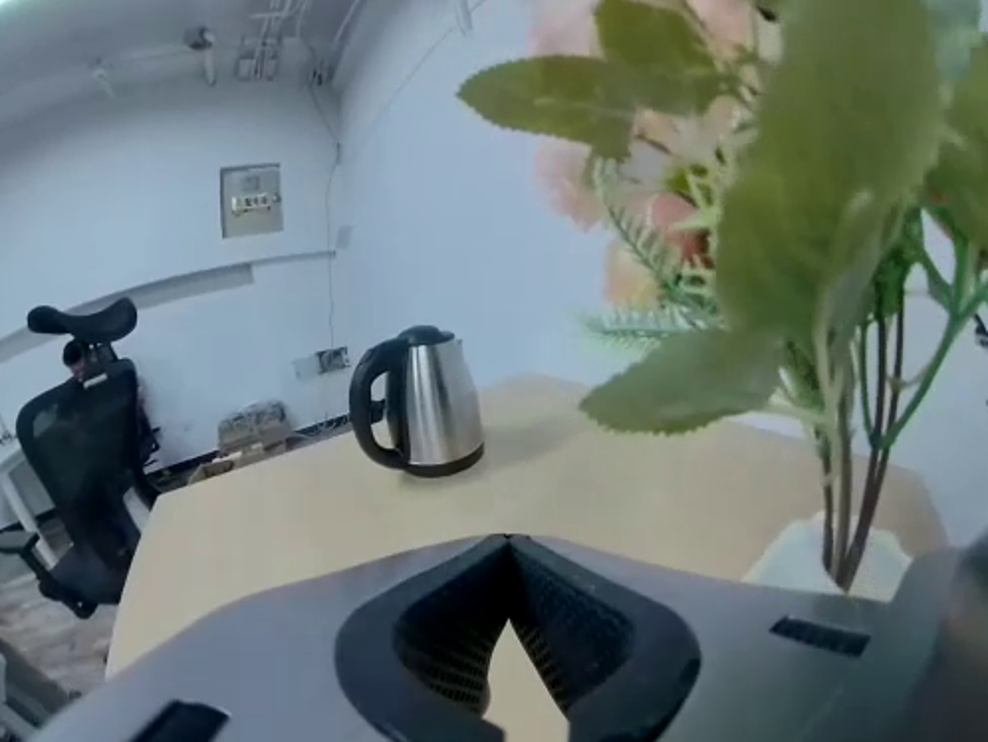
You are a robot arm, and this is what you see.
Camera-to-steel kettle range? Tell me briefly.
Maybe 0.42 m.

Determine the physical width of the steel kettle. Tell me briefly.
Something like 0.18 m.

